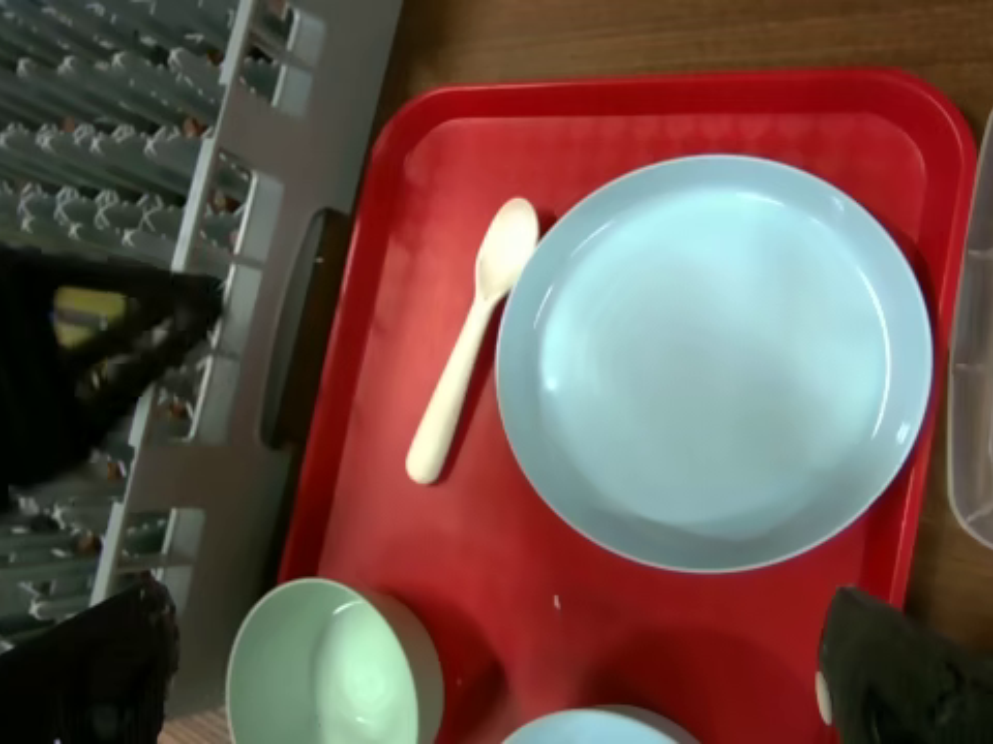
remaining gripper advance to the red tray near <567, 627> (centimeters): 16.9
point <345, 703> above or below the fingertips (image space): below
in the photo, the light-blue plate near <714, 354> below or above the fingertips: above
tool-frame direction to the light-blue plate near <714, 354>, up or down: down
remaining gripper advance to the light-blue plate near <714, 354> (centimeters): 21.1
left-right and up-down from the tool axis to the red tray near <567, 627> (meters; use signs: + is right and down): (+0.032, +0.174)
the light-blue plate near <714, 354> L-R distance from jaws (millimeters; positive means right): +97
